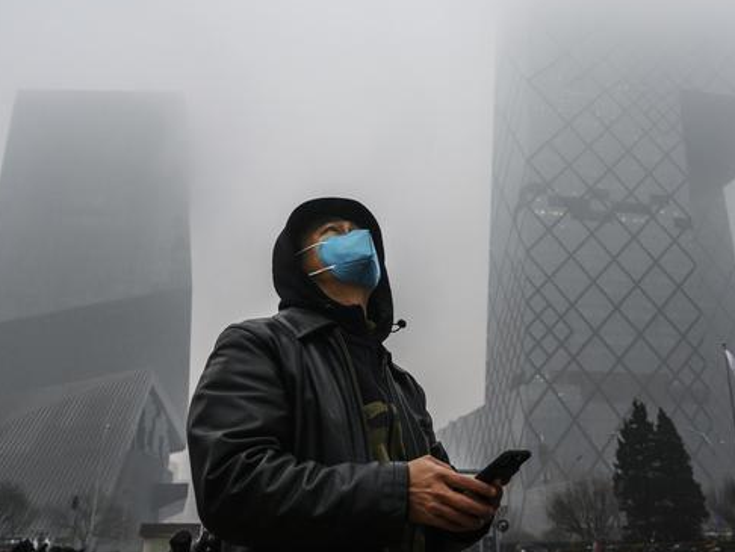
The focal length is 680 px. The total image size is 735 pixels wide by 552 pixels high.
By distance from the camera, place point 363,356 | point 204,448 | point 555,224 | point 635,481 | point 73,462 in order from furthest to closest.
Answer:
point 555,224, point 73,462, point 635,481, point 363,356, point 204,448

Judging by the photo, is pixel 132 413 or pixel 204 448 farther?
pixel 132 413

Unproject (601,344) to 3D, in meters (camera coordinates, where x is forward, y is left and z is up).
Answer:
(72.57, -24.79, -7.23)

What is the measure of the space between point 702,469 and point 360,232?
2904 inches

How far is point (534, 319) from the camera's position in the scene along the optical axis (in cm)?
7410

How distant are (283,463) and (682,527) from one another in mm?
47660

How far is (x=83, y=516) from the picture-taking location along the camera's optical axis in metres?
59.1

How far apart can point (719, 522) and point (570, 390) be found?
57.4 ft

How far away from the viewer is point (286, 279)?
1.65 m

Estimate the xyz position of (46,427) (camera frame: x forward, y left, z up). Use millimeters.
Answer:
(70867, 33527, -15784)

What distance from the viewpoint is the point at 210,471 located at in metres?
1.21

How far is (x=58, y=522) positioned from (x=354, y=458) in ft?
214

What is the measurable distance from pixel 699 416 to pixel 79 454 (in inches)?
2470

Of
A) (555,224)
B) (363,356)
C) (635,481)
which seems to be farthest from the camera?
(555,224)

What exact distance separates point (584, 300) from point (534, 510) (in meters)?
24.4

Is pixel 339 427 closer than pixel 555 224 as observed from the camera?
Yes

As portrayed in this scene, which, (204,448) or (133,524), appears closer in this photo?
(204,448)

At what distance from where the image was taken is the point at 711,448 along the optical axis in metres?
68.0

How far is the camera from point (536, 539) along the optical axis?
191 ft

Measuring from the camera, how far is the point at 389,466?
122cm

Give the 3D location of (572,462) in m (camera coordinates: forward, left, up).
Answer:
(65.83, -19.63, -17.82)

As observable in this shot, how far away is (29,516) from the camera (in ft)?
170

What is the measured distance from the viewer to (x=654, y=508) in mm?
42849
